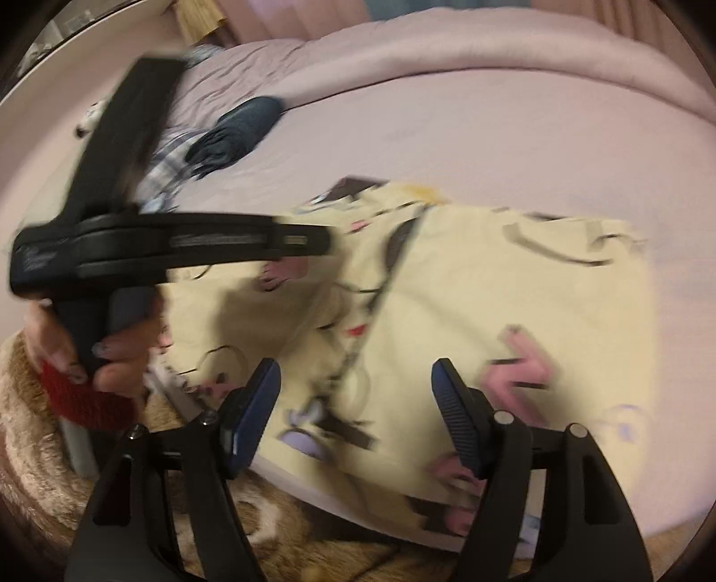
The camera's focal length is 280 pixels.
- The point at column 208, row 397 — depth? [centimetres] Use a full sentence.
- Relative to the camera, the point at column 208, row 397 sits at a depth of 19.0 centimetres.
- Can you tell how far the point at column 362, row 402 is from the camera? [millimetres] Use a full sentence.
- The distance from the camera to the point at column 362, row 402 is 148 millimetres.
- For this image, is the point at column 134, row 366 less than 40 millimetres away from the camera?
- No.
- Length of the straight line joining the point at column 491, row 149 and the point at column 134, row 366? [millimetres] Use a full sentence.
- Taking depth into account, the point at column 491, row 149 and the point at column 134, row 366 are 324 millimetres apart.
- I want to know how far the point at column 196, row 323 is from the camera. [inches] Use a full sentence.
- The distance from the camera to the point at column 196, row 323 is 9.3 inches.
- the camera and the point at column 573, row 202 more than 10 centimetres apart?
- Yes.
